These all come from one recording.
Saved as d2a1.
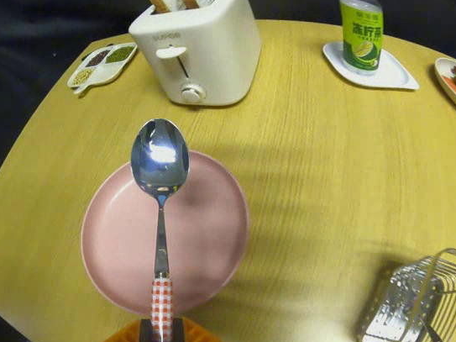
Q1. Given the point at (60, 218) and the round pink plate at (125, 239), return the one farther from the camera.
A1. The point at (60, 218).

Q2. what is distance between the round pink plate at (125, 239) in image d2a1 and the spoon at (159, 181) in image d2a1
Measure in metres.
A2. ~0.169 m.

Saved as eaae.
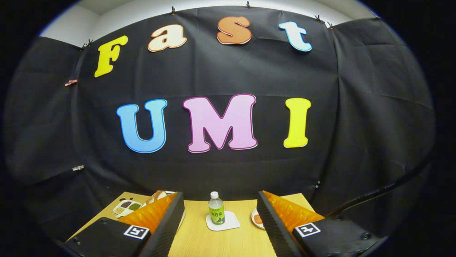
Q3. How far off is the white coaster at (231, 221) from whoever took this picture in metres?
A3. ~0.529 m.

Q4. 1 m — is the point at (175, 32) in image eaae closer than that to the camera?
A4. Yep.

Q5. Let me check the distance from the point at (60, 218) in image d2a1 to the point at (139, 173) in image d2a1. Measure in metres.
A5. ~0.264 m.

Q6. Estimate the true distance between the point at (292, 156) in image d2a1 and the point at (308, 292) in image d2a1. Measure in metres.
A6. ~0.176 m.

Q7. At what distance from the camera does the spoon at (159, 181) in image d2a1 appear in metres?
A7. ~0.174 m.

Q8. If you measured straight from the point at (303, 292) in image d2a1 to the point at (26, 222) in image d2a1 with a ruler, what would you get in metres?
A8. ~0.424 m.

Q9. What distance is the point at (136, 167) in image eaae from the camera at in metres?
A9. ~0.760 m.

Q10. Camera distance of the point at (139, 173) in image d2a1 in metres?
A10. ~0.174 m.

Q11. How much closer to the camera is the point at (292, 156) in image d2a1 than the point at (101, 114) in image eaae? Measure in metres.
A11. 0.381 m.

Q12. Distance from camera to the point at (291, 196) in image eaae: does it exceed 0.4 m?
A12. Yep.

